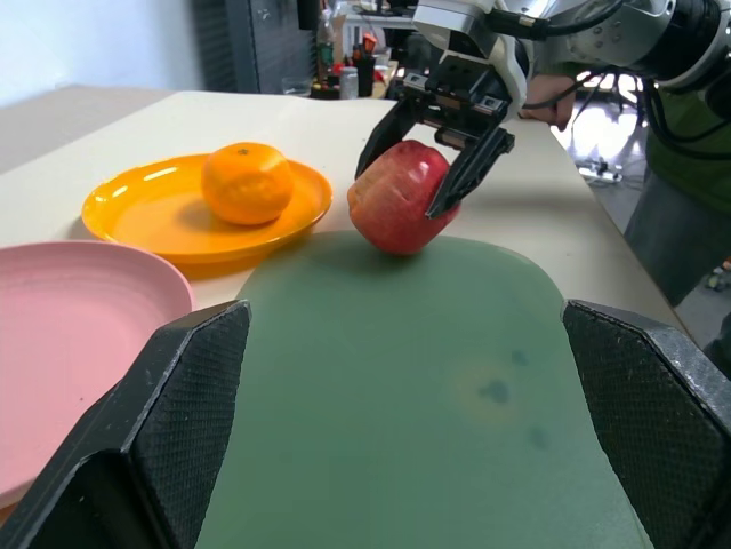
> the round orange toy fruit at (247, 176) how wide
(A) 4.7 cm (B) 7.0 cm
(B) 7.0 cm
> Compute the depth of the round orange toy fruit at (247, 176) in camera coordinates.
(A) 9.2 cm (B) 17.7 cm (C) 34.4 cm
(C) 34.4 cm
